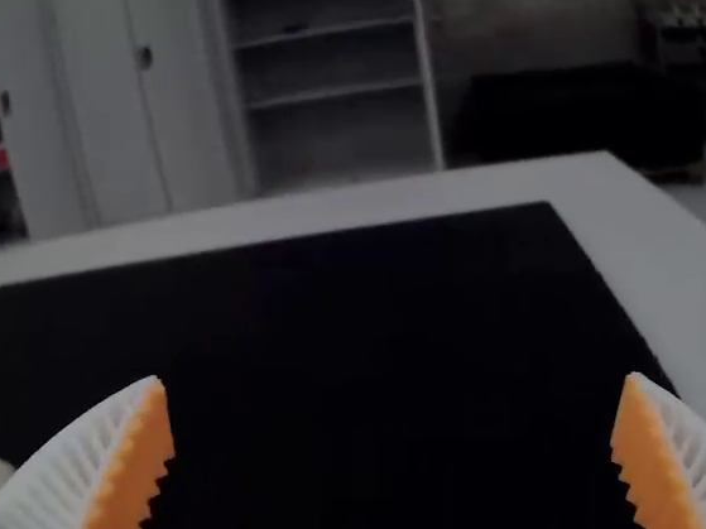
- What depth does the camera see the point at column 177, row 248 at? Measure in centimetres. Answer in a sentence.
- The range from the camera to the point at column 177, row 248 is 98.5 cm.
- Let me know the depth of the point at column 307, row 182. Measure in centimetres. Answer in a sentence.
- Relative to the camera, the point at column 307, row 182 sits at a depth of 391.1 cm.
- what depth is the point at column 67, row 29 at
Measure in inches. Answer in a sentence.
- The point at column 67, row 29 lies at roughly 133.5 in from the camera.
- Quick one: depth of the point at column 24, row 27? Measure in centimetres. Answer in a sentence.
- The depth of the point at column 24, row 27 is 320.1 cm.
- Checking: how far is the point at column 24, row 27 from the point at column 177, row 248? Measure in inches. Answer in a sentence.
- Taking depth into account, the point at column 24, row 27 and the point at column 177, row 248 are 118.6 in apart.
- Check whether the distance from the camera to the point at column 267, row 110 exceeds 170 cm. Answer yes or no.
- yes
